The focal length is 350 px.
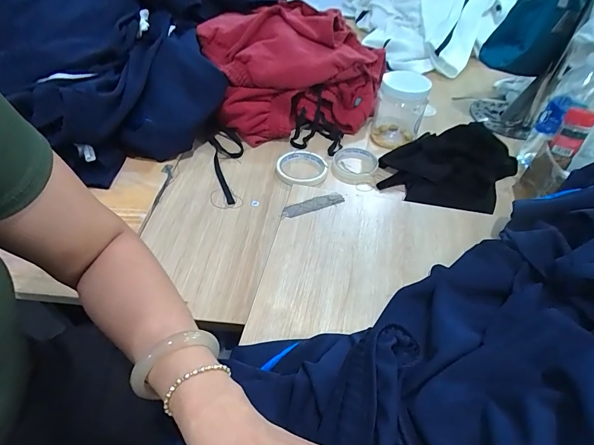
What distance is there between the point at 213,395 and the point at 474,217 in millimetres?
452

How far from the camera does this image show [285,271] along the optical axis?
1.483ft

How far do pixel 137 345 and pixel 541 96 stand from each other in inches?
34.05

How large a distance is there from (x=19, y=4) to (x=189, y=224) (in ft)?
1.716

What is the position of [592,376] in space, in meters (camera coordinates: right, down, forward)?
(0.234, 0.122, 0.267)

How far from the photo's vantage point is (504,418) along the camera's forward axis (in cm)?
27.8

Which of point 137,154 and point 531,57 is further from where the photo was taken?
point 531,57

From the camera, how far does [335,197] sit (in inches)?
21.79

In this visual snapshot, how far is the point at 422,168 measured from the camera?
0.660 meters

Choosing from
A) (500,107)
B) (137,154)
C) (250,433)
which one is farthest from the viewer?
(500,107)

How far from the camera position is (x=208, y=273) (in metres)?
0.499

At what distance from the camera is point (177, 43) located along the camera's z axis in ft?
2.261

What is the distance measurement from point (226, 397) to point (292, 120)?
61.4 cm

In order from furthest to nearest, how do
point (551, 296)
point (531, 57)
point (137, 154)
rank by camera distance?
point (531, 57) → point (137, 154) → point (551, 296)

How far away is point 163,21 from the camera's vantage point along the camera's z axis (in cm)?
70.8

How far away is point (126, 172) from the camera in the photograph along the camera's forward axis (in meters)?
0.638

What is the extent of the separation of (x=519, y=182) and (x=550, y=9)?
1.007 feet

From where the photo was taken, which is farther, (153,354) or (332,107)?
(332,107)

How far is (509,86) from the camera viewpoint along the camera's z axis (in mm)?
912

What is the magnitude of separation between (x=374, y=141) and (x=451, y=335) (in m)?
0.489

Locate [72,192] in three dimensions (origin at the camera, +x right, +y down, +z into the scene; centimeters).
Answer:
(-19.2, -2.5, 30.6)

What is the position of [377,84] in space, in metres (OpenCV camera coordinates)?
(0.180, -0.307, 0.798)

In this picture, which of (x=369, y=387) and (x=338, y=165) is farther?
(x=338, y=165)
